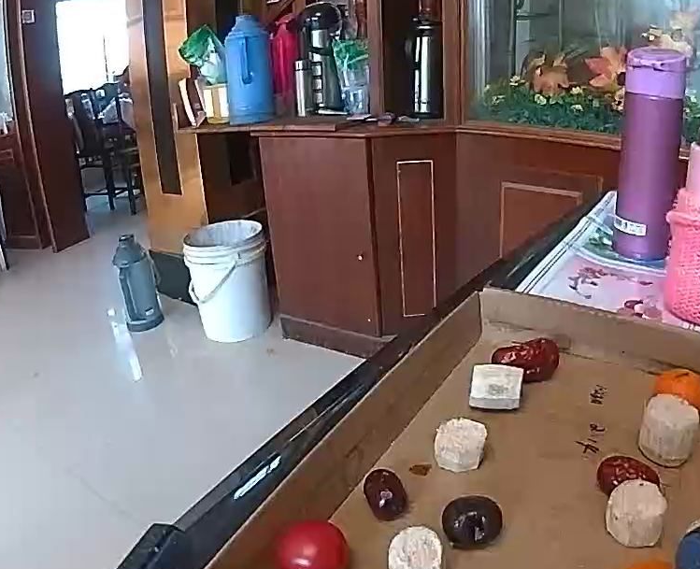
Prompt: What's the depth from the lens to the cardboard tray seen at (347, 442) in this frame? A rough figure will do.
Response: 0.3 metres

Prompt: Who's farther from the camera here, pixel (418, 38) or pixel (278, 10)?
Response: pixel (278, 10)

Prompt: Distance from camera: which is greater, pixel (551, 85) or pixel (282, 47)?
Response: pixel (282, 47)

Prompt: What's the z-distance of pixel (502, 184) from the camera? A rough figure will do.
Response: 1.5 metres

